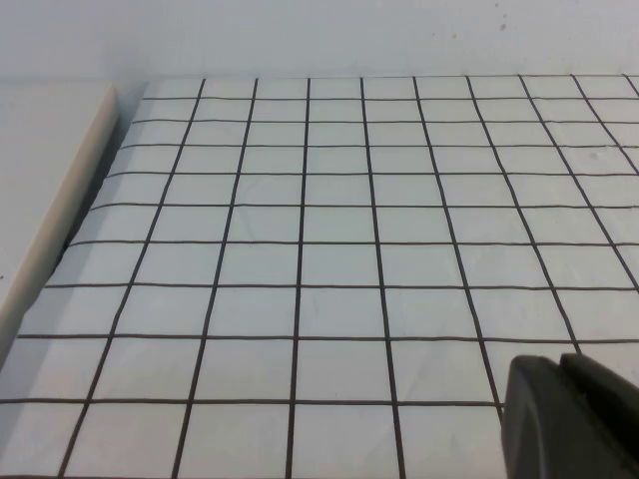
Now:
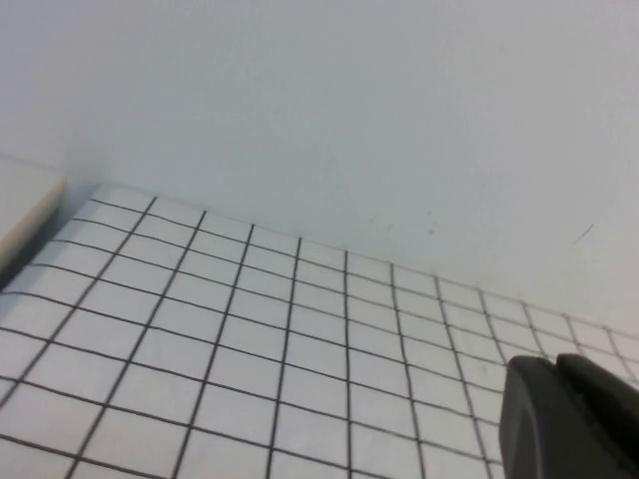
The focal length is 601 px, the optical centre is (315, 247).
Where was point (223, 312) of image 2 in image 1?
[301, 174]
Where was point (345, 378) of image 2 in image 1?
[442, 204]
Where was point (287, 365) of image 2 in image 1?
[378, 207]
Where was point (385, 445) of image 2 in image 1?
[499, 257]
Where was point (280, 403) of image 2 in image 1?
[379, 245]
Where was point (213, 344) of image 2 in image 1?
[299, 206]
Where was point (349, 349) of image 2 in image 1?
[440, 175]
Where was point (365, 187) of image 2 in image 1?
out of view
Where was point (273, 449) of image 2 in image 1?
[383, 288]
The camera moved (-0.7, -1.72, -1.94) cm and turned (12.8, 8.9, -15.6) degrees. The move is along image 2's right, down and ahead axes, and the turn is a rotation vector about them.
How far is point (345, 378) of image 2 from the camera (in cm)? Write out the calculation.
Same point in image 1: (442, 204)
Lens distortion: small
Without the rotation = (442, 204) rotated by (-12.8, -8.9, 15.6) degrees = (337, 360)
Parallax in y = 360 - 378 = -18 px
Pixels from centre = 360 - 247 = 113 px
Depth = (focal length · move down - pixels from centre · move ahead) / parallax = (601 · (-1.72) - 113 · (-1.94)) / (-18) = (-1033.72 - (-219.22)) / (-18) = -814.5 / (-18) = 45.2 cm
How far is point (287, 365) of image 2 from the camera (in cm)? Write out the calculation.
Same point in image 1: (378, 207)
Lens distortion: small
Without the rotation = (378, 207) rotated by (-12.8, -8.9, 15.6) degrees = (275, 346)
Parallax in y = 346 - 365 = -19 px
Pixels from centre = 346 - 247 = 99 px
Depth = (focal length · move down - pixels from centre · move ahead) / parallax = (601 · (-1.72) - 99 · (-1.94)) / (-19) = (-1033.72 - (-192.06)) / (-19) = -841.66 / (-19) = 44.3 cm
